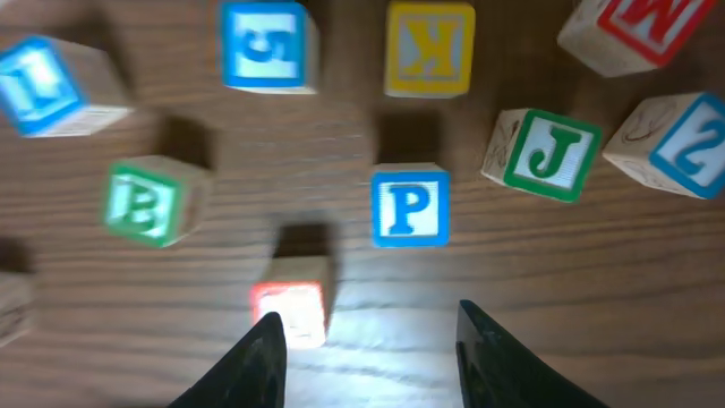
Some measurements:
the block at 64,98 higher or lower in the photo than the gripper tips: higher
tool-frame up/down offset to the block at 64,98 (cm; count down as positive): -4.9
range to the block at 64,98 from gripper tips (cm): 14.6
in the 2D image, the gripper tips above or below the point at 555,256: below
